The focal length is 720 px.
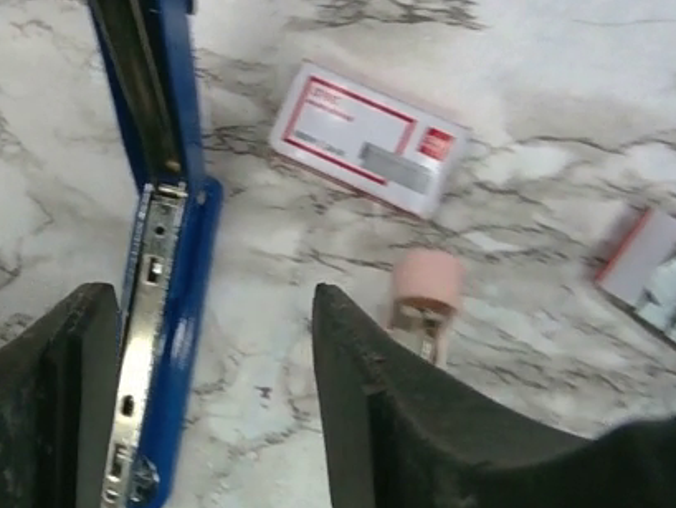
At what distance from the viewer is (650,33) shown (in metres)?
0.276

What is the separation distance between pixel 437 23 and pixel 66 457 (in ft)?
0.743

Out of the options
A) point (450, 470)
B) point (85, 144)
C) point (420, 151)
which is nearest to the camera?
point (450, 470)

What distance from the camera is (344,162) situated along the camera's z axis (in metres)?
0.273

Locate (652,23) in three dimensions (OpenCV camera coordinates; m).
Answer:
(0.114, -0.085, 0.275)

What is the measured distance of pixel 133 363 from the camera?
0.909 ft

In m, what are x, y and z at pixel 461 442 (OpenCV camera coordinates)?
(0.012, 0.018, 0.073)

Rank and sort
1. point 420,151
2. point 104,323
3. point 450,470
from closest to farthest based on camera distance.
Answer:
point 450,470, point 104,323, point 420,151

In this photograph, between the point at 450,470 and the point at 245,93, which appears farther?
the point at 245,93

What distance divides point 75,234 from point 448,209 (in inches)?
6.17

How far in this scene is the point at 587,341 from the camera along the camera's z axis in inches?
11.51

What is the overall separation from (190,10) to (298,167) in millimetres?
100

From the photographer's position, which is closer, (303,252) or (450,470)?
(450,470)

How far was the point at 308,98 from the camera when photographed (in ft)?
0.885

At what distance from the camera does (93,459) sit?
12.0 centimetres

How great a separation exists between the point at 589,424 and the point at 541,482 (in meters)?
0.269

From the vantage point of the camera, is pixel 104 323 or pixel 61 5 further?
pixel 61 5

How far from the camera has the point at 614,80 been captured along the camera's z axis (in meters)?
0.279

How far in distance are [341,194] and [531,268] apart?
0.257 feet

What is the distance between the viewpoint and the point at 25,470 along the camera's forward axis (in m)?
0.084

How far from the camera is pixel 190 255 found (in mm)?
280

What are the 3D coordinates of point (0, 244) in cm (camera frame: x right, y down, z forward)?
(-15.0, -0.4, 30.2)
